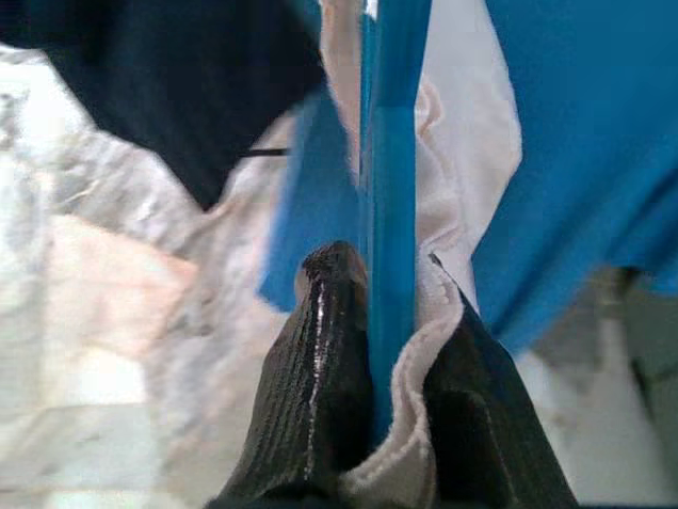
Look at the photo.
Q1. I'd like to know the distance between the surface at 229,338 and the surface at 17,308.
A1. 394 millimeters

Q2. I'd like to know the distance between the surface at 249,348 and the surface at 353,345.
A2. 740 millimeters

Q3. I'd like to know the distance between the surface at 139,353 and the surface at 86,184.
A3. 406 millimeters

Q4. Where along the depth axis is the surface at 618,400, counting from the camera?
A4. 801 millimeters

